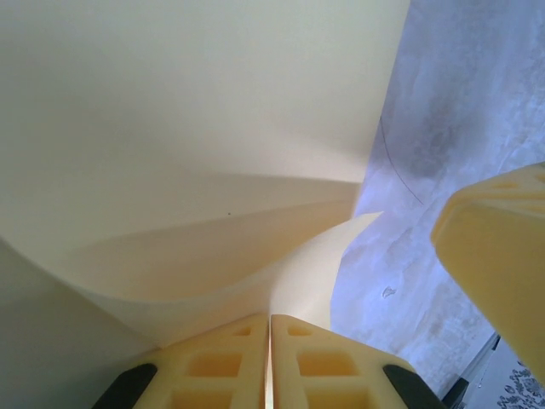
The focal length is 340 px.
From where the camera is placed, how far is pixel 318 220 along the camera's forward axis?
0.094 meters

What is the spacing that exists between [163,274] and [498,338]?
0.706 meters

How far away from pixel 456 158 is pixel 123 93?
148mm

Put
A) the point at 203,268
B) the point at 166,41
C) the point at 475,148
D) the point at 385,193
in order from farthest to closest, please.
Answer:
the point at 475,148 → the point at 385,193 → the point at 203,268 → the point at 166,41

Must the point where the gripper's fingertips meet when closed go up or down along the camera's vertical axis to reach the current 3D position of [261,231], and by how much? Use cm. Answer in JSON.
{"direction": "up", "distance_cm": 2.9}

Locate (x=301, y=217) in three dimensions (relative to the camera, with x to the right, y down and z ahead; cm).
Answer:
(0.9, 0.3, 8.8)

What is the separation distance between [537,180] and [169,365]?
0.091 meters

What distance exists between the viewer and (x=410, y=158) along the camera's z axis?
0.394 ft

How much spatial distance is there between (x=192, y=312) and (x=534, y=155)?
1.010 ft

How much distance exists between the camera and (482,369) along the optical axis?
0.559 m

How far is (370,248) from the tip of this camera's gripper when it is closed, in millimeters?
50

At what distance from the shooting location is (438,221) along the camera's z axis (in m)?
0.077

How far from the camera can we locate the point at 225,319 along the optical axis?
0.269 ft

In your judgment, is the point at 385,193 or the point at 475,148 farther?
the point at 475,148

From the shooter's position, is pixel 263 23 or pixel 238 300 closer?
pixel 263 23

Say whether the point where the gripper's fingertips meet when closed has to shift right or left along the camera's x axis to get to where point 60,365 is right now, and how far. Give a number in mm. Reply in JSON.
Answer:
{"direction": "left", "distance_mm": 36}

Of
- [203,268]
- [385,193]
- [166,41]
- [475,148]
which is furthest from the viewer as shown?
[475,148]

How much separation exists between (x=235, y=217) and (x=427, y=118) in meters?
0.085

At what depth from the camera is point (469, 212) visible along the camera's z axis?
69 mm

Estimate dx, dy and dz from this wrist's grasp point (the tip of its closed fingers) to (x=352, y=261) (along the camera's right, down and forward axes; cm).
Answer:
(2.9, -1.6, 2.2)

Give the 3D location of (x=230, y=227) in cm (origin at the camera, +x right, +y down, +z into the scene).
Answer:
(-0.8, 0.4, 7.3)

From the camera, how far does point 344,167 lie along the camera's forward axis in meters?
0.094

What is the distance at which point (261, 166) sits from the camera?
7.3 centimetres

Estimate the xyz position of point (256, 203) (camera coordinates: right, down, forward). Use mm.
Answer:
(-2, -1, 76)

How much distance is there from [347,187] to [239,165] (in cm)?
4.2

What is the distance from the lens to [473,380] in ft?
1.693

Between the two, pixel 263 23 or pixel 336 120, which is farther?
pixel 336 120
